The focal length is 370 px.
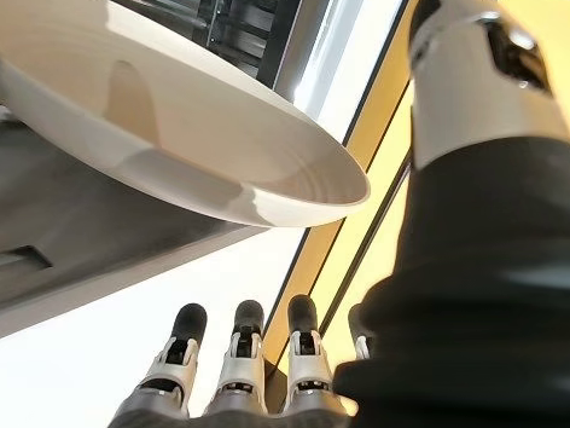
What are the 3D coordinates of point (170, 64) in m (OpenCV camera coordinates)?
(-0.080, -0.105, 0.258)

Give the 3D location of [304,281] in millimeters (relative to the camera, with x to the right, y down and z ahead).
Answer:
(25, 87, 476)

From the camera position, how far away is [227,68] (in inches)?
10.83

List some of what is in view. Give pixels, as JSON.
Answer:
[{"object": "plate", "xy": [134, 107]}]

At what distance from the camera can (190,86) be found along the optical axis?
25.8cm

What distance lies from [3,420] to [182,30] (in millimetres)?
279

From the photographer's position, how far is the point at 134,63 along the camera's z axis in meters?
0.236

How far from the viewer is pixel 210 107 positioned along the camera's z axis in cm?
25.7

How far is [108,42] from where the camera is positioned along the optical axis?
0.734ft

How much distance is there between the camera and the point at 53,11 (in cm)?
19.1

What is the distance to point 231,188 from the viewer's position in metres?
0.114

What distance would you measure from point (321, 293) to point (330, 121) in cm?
24.3

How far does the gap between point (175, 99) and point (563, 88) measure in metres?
0.349

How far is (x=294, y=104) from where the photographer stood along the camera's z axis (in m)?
0.305
